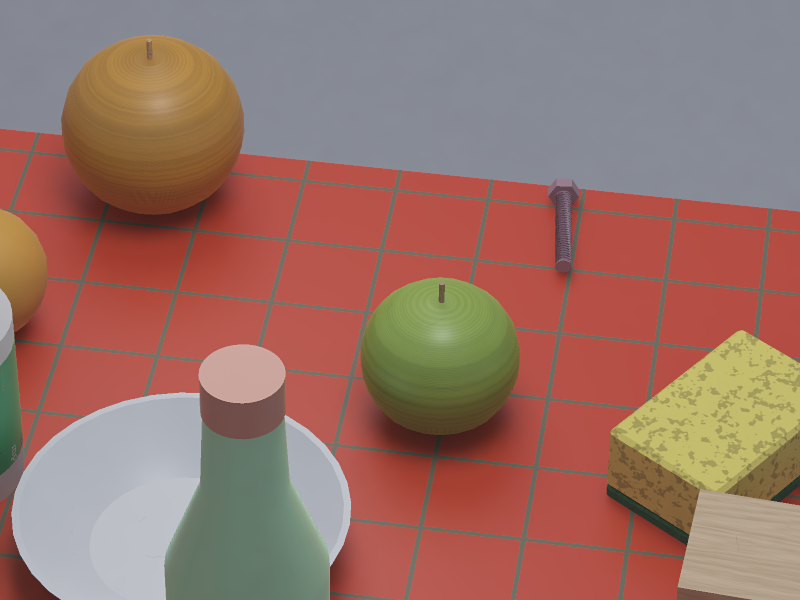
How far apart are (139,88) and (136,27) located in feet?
5.46

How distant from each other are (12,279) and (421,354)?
188 mm

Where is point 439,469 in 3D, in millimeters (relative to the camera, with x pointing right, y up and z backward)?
(17, -73, -1501)

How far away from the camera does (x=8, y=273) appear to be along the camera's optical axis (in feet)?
5.00

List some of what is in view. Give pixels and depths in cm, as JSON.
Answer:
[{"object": "bolt", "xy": [563, 220], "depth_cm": 161.2}]

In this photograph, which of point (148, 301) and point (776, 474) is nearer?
point (776, 474)

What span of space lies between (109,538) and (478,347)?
0.574 feet

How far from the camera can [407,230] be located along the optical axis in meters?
1.62

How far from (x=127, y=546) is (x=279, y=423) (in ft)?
0.87

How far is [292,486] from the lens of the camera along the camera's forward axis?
4.083 feet

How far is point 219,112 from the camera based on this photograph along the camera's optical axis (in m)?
1.59

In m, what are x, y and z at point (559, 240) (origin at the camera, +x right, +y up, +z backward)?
(0.073, 0.027, -1.602)

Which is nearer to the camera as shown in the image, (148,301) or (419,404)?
(419,404)

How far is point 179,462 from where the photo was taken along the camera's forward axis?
58.75 inches

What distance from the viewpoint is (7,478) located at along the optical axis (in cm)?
148.0

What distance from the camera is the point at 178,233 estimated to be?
1.62 m

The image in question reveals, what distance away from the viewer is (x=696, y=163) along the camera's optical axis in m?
3.09

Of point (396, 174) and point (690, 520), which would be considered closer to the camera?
point (690, 520)
